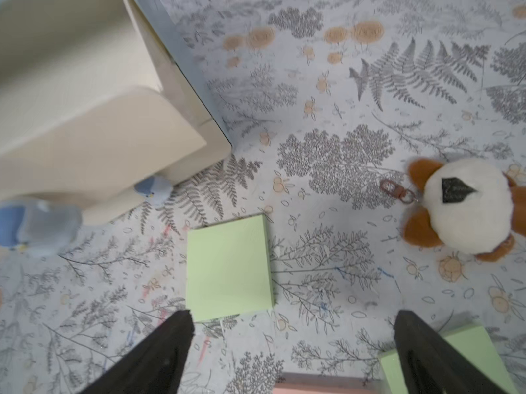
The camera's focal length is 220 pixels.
Work out whether the brown plush toy or the light green sticky note at (x=229, y=288) is the more distant one.
Answer: The light green sticky note.
Would you mind estimating how wide the light green sticky note at (x=229, y=288) is? No need to be exact.
Answer: 8 centimeters.
How far is it from the brown plush toy at (x=477, y=206) over to the light green sticky note at (x=229, y=288)? No need to be exact.
Answer: 21 centimeters.
